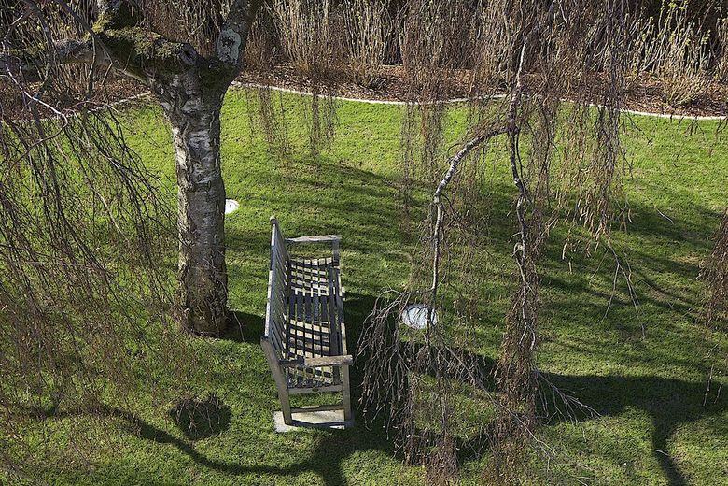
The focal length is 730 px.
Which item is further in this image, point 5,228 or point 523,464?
point 523,464

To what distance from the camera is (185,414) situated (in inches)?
189

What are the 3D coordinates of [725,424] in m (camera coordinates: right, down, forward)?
(2.34, 1.18, 4.75)

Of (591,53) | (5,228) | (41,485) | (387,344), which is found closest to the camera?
(5,228)

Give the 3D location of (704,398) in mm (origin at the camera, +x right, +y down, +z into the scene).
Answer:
(2281, 1042, 4914)

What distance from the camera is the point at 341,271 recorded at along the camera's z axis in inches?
237

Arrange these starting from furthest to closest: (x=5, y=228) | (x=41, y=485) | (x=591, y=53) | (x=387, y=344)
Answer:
(x=387, y=344) > (x=41, y=485) > (x=591, y=53) > (x=5, y=228)

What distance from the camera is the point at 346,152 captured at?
746cm

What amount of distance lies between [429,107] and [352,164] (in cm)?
227

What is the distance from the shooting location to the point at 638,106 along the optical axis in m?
8.07

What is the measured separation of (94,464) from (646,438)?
11.3ft

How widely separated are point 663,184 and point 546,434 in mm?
3364

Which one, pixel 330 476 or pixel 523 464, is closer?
pixel 523 464

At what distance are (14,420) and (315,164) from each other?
4.64 m

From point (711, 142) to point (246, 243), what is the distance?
486 centimetres

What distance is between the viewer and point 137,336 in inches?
126

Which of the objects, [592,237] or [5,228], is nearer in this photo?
[5,228]

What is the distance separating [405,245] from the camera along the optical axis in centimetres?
629

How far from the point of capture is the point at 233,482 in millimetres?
4410

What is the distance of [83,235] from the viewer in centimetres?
294

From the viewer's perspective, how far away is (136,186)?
308cm

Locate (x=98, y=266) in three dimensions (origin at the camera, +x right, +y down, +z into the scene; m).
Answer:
(-0.95, 0.09, 2.62)

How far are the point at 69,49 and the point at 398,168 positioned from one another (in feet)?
12.2
